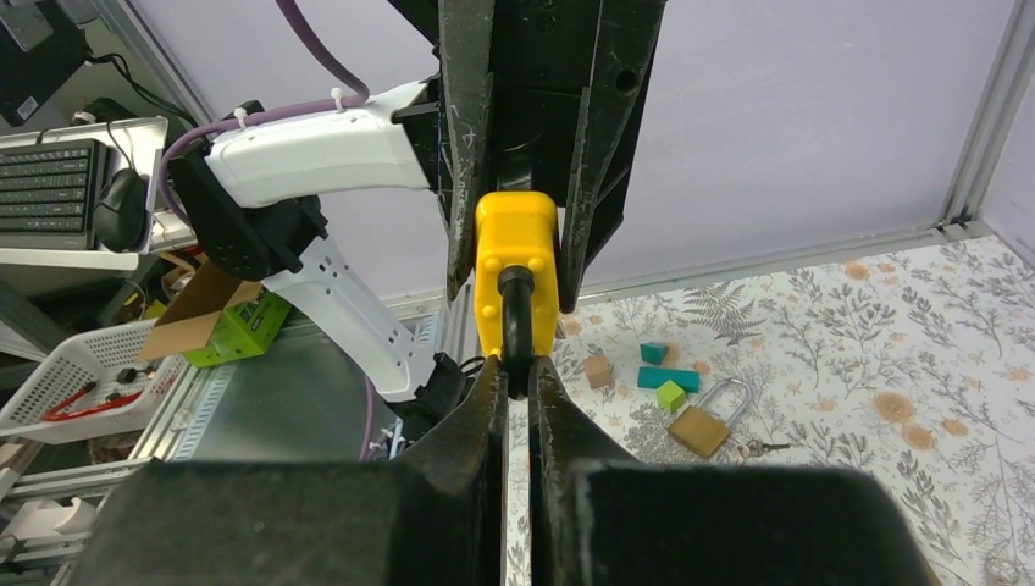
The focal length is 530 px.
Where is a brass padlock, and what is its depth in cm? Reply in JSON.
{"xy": [698, 430], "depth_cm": 61.2}
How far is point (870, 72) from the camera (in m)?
0.662
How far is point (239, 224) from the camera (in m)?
0.420
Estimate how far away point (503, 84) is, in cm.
20.3
